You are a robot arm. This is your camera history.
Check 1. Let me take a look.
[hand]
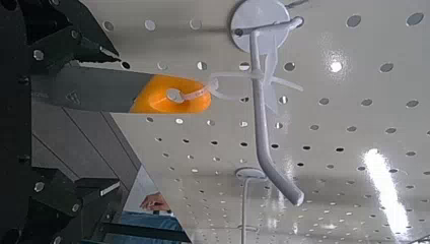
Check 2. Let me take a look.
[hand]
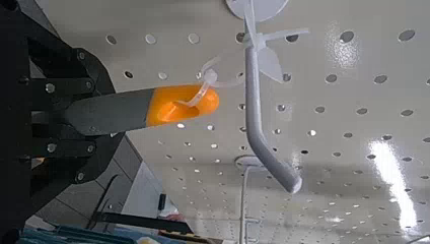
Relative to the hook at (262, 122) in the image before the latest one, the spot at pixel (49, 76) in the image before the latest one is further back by 0.024 m.
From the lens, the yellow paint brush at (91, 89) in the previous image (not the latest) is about 0.103 m away.
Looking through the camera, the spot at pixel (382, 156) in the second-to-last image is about 0.197 m away.
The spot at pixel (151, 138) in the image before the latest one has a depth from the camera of 0.227 m.
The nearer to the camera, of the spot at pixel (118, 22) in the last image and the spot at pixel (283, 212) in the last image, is the spot at pixel (118, 22) in the last image.
